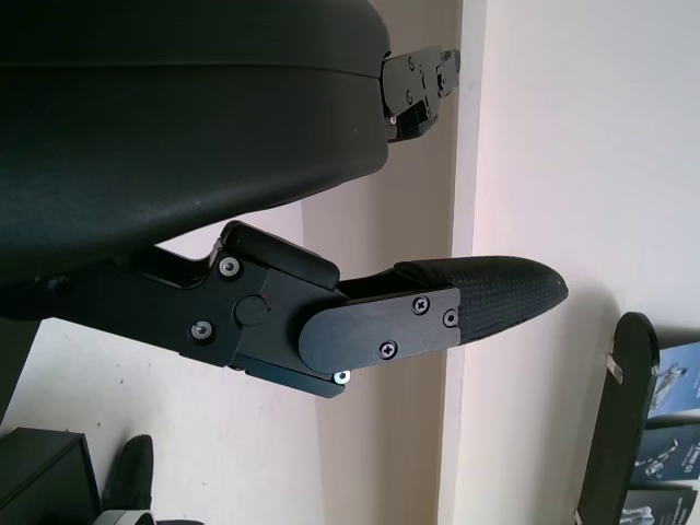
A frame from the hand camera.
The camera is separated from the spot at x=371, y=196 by 0.518 metres.
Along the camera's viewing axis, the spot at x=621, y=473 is 0.559 metres out.
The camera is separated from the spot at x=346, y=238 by 0.536 metres.
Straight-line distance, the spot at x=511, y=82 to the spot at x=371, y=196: 0.204 metres.
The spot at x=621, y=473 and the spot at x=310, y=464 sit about 0.413 metres from each other.
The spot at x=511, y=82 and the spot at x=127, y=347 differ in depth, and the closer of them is the spot at x=127, y=347.
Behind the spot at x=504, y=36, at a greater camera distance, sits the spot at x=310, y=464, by 0.116 metres.
